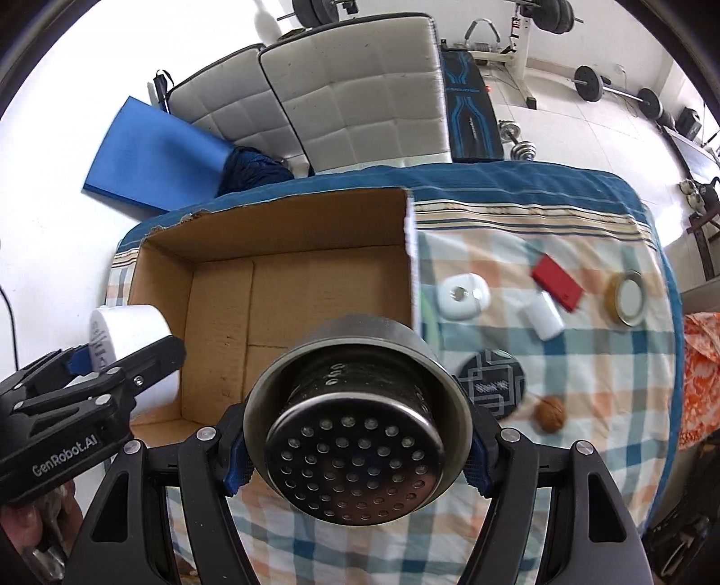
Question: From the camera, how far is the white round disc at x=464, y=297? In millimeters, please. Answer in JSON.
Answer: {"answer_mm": 266}

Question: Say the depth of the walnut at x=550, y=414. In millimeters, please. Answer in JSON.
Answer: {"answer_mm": 215}

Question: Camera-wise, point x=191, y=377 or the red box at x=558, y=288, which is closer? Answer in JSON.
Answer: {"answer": "red box at x=558, y=288"}

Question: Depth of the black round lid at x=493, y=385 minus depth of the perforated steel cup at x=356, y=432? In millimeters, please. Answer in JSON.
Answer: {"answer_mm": 171}

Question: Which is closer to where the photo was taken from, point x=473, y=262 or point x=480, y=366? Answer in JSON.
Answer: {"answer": "point x=480, y=366"}

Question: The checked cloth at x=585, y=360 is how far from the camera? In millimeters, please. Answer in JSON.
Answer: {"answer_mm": 226}

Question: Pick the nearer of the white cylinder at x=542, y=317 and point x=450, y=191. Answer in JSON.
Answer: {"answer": "white cylinder at x=542, y=317"}

